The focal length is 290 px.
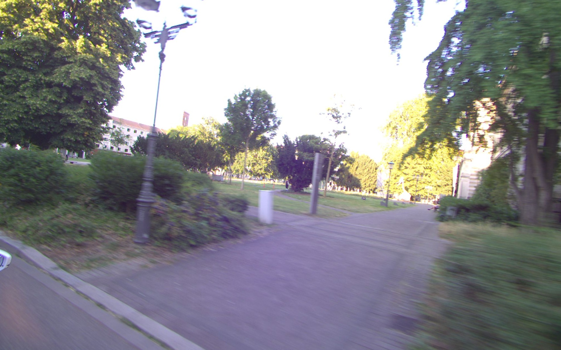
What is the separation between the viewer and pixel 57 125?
71.2 feet

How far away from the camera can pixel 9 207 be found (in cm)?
533

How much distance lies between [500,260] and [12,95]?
2786cm

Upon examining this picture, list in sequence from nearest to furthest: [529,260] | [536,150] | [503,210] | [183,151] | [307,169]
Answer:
[529,260] < [536,150] < [503,210] < [307,169] < [183,151]

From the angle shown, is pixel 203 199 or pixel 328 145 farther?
pixel 328 145

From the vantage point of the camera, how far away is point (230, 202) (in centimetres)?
798

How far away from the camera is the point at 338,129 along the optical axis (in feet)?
83.2

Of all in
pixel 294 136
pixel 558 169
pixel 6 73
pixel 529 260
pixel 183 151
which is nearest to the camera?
pixel 529 260

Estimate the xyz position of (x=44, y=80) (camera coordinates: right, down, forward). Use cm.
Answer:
(-1676, -697, 2039)

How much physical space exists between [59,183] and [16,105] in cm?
2010

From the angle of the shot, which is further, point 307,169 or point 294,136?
point 294,136

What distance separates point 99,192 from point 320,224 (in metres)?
6.00

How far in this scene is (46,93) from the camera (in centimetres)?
2065

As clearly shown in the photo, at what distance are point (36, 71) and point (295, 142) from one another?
2164 cm

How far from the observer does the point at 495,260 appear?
2711mm

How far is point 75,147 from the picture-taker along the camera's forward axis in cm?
2257

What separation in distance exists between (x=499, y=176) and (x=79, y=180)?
14937 millimetres

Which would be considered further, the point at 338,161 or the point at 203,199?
the point at 338,161

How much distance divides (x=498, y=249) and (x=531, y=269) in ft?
1.16

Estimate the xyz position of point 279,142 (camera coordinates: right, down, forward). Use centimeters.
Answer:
(-25, -388, 2894)

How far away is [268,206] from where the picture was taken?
26.2 ft

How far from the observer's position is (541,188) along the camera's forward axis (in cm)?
894

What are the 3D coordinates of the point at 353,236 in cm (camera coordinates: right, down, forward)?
(188, 136, 753)
